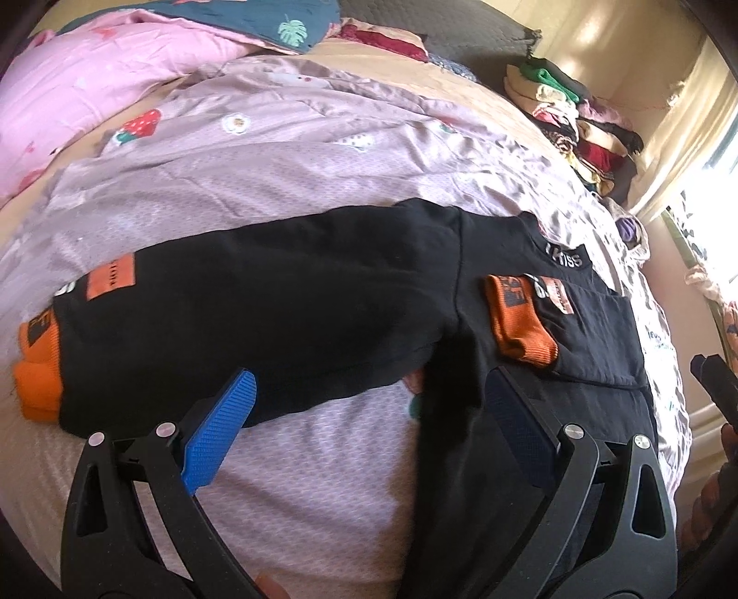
Between the surface at 161,299 and the small black sweatshirt at 461,295, how far is it? Use cm. Roughly is fine. Leave out the unit.

21

If you measured straight from the surface at 250,390 to the surface at 514,479 with a ruler, what would you get? Use cm. Roughly is fine. Leave out the unit.

17

The surface at 161,299 — depth? Use cm. Roughly is fine. Leave out the unit.

14

What's the distance from my viewpoint to the surface at 250,390? Use cm. Roughly is fine. Leave out the unit.

10

For this image, is the small black sweatshirt at 461,295 less than 30 cm away from the camera? Return a boolean.

True

